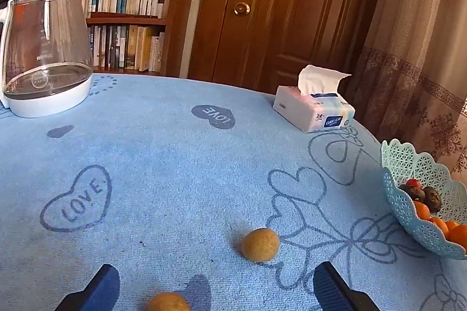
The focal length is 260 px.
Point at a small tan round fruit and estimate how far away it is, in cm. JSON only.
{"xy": [260, 245], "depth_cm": 18.0}
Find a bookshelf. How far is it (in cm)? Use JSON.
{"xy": [175, 21], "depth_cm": 92.9}
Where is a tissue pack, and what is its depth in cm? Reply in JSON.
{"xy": [319, 111], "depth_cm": 36.9}
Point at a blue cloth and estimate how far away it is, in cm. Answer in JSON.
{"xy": [149, 180], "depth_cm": 23.5}
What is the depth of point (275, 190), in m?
0.259
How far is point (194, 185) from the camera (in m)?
0.241
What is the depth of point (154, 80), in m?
0.434
